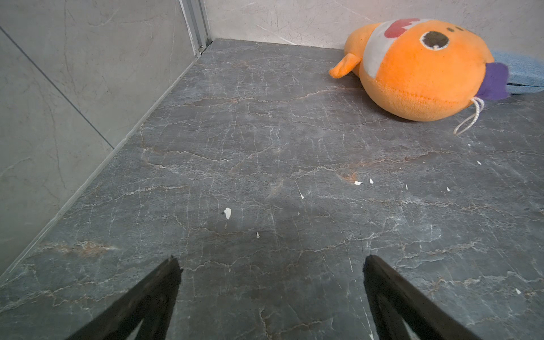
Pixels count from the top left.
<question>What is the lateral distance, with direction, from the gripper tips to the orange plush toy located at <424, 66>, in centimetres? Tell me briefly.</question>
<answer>Maybe 14cm right.</answer>
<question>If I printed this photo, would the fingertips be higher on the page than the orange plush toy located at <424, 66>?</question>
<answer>No.</answer>
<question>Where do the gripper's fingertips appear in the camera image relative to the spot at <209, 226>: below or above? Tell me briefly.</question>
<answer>In the camera image, the gripper's fingertips are below the spot at <209, 226>.</answer>
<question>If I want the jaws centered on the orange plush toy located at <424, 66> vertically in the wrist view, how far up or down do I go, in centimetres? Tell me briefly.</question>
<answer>Should be 8cm up.</answer>
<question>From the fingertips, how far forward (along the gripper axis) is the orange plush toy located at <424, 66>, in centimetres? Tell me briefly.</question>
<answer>13cm or so.</answer>
